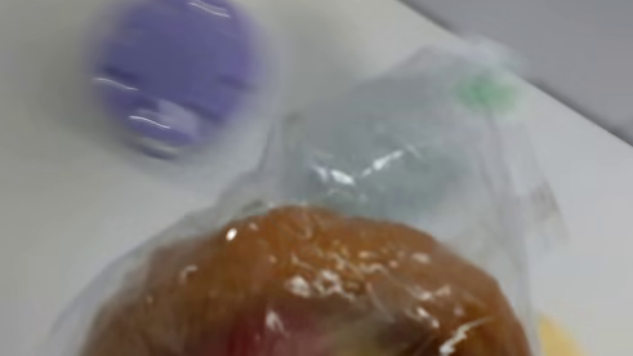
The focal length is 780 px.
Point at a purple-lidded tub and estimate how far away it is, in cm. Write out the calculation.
Position in the image: (175, 67)
Endpoints: (119, 123), (235, 7)
Apparent span = √((235 − 119)² + (123 − 7)²) = 164 px
Actual span ≈ 8.9 cm
Distance from the camera = focal length × actual span ÷ apparent span = 780 × 8.9 ÷ 164 = 42.3 cm
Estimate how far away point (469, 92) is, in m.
0.440
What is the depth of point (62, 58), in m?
0.409
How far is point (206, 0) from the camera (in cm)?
42.3
